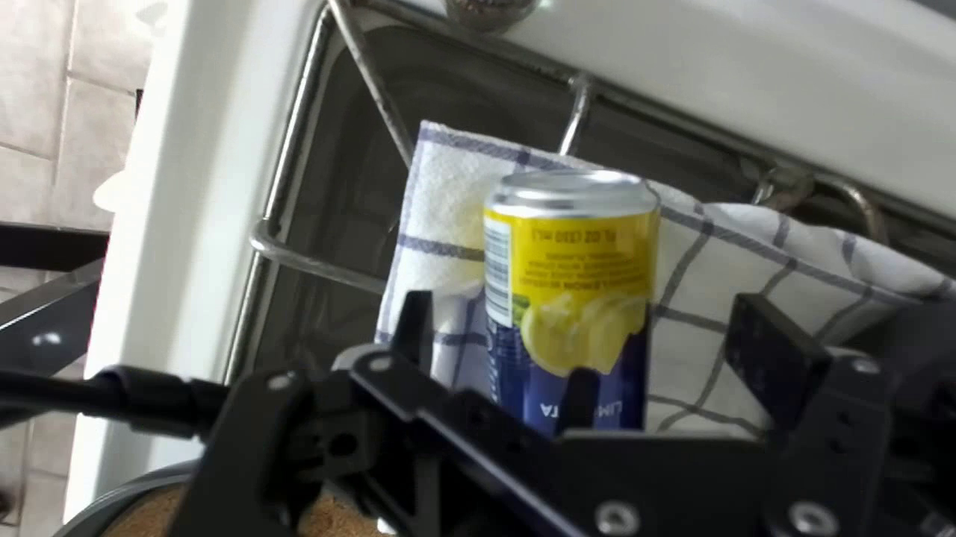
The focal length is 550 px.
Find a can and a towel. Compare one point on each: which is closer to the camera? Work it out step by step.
Can: pixel (572, 221), depth ≈ 16.8 cm
Towel: pixel (738, 248), depth ≈ 21.8 cm
Depths: 16.8 < 21.8
Closer: can
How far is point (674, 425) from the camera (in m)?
0.24
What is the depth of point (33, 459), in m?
1.30
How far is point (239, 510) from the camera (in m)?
0.08
